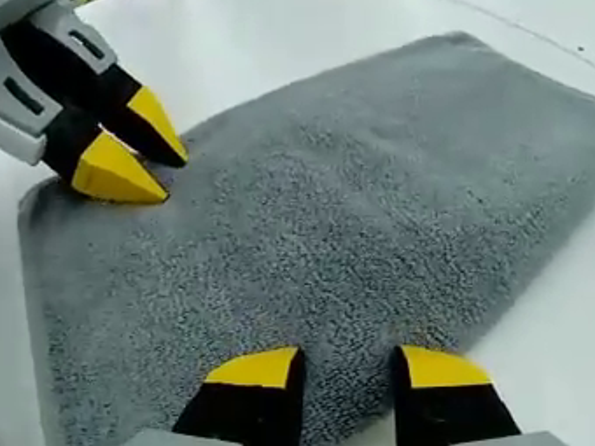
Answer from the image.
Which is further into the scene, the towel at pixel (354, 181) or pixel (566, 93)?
Pixel (566, 93).

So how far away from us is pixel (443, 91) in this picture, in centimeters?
21.1 centimeters from the camera.

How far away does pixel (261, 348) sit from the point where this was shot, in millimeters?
Roughly 124 millimeters from the viewpoint.

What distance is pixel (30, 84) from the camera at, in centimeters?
About 13.4 centimeters.

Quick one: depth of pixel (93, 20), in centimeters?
45.6 centimeters from the camera.

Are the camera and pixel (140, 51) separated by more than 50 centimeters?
no

